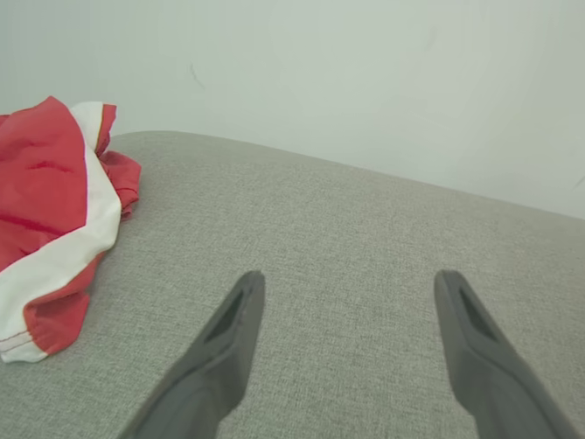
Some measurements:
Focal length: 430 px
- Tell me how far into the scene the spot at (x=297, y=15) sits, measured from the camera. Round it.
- roughly 0.60 m
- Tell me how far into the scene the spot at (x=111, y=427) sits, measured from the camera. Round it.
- roughly 0.19 m
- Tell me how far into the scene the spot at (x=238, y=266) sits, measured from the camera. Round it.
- roughly 0.28 m
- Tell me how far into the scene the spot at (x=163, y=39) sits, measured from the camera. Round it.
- roughly 0.66 m
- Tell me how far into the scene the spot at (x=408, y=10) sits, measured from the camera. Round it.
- roughly 0.56 m
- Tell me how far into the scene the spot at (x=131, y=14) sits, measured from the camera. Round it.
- roughly 0.66 m
